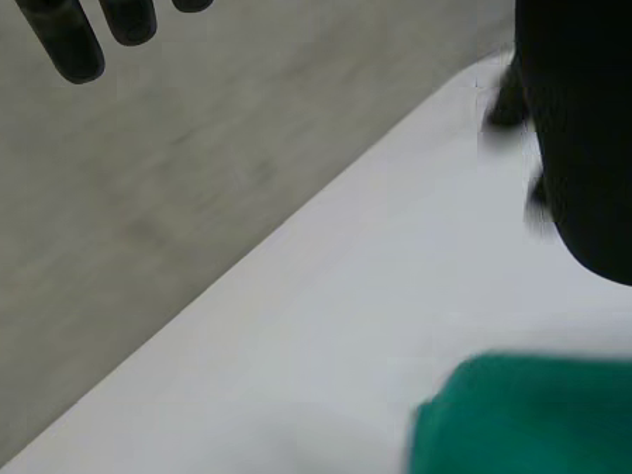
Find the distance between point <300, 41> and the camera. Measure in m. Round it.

0.74 meters

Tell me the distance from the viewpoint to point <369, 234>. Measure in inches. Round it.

22 inches

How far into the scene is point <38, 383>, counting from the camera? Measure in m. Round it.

0.58 meters

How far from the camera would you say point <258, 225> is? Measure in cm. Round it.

71 centimeters

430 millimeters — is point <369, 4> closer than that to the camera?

No

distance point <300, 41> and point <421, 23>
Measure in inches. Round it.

9 inches

